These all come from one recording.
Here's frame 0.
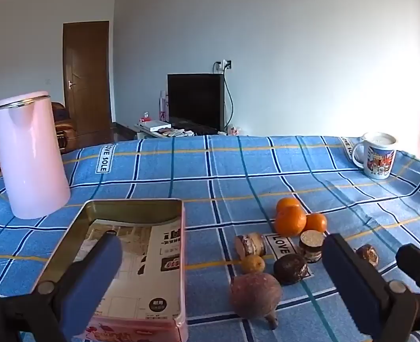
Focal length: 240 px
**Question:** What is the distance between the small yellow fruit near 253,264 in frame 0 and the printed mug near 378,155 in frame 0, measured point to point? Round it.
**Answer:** approximately 43 cm

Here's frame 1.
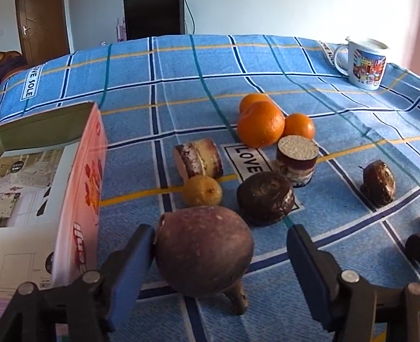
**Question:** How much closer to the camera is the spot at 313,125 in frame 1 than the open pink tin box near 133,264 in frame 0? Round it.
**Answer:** 6 cm

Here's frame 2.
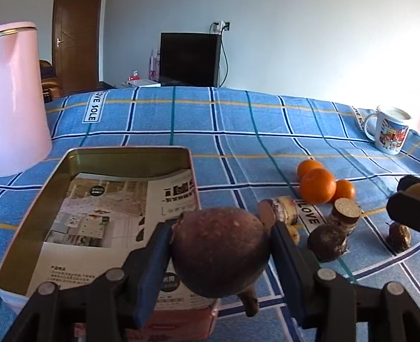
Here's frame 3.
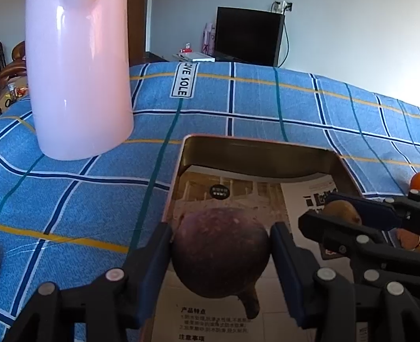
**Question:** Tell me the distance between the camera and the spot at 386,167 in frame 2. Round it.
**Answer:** approximately 39 cm

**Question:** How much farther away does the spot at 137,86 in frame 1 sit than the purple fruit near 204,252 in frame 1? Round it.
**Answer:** approximately 25 cm

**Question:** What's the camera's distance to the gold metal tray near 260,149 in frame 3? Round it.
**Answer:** approximately 22 cm

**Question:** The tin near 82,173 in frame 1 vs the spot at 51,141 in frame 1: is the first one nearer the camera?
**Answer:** yes

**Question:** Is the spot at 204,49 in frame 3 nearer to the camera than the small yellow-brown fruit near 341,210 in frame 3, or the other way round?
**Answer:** the small yellow-brown fruit near 341,210 in frame 3

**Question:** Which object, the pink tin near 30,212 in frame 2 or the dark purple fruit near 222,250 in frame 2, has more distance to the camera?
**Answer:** the pink tin

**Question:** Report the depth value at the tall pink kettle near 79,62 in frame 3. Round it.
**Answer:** approximately 20 cm

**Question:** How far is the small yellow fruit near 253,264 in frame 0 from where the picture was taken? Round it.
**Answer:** approximately 25 cm

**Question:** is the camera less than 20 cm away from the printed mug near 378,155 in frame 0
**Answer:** no

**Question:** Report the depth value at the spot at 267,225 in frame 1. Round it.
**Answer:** approximately 16 cm

